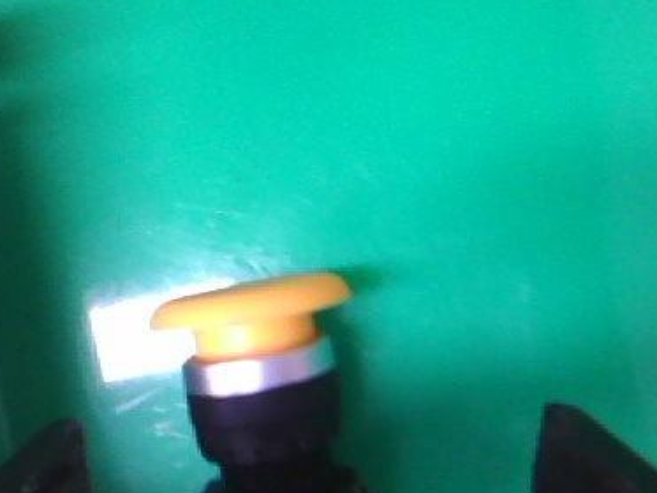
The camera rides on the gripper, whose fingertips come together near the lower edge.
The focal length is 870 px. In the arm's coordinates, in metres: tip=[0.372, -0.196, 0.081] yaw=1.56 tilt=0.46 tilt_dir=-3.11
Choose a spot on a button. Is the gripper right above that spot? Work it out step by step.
Button: at (272, 441)
Going straight down, the gripper lands at: (332, 442)
Gap right in the picture ≈ -0.010 m
Gap up in the picture ≈ 0.001 m
Picture right, in the arm's axes = (cos(yaw), sin(yaw)) = (cos(1.56), sin(1.56)) = (0.011, 1.000)
Picture up, in the arm's axes = (-sin(yaw), cos(yaw)) = (-1.000, 0.011)
Move = gap right × picture right + gap up × picture up = -0.010 × (0.011, 1.000) + 0.001 × (-1.000, 0.011) = (-0.001, -0.010) m
Goal = tip + move = (0.372, -0.196) + (-0.001, -0.010) = (0.371, -0.206) m
Length of the move = √((-0.001)² + (-0.010)²) = 0.010 m
Lined up (within 0.02 m)? 0.010 < 0.02, so yes
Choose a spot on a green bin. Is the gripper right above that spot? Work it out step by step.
Green bin: at (541, 106)
Going straight down, the gripper lands at: (332, 442)
Gap right in the picture ≈ 0.047 m
Gap up in the picture ≈ 0.068 m
Picture right, in the arm's axes = (cos(yaw), sin(yaw)) = (cos(1.56), sin(1.56)) = (0.011, 1.000)
Picture up, in the arm's axes = (-sin(yaw), cos(yaw)) = (-1.000, 0.011)
Move = gap right × picture right + gap up × picture up = 0.047 × (0.011, 1.000) + 0.068 × (-1.000, 0.011) = (-0.067, 0.048) m
Goal = tip + move = (0.372, -0.196) + (-0.067, 0.048) = (0.305, -0.148) m
Length of the move = √((-0.067)² + 0.048²) = 0.082 m
Lined up (within 0.02 m)? 0.082 ≥ 0.02, so no
